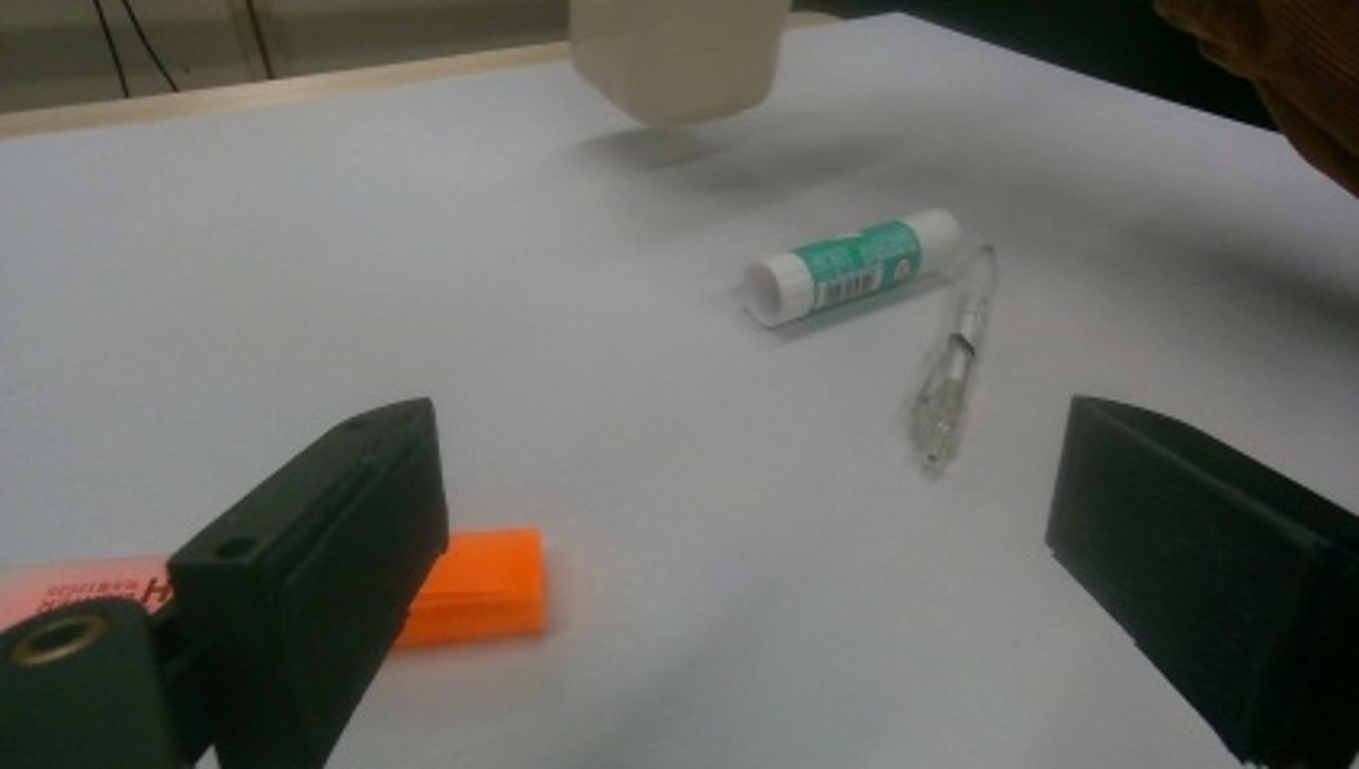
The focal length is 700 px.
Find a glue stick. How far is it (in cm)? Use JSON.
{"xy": [838, 270], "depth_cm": 25.8}
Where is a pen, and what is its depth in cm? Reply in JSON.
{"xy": [937, 411], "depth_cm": 22.7}
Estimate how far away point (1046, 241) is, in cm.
33.5
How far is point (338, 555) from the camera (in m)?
0.067
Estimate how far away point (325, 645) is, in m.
0.064
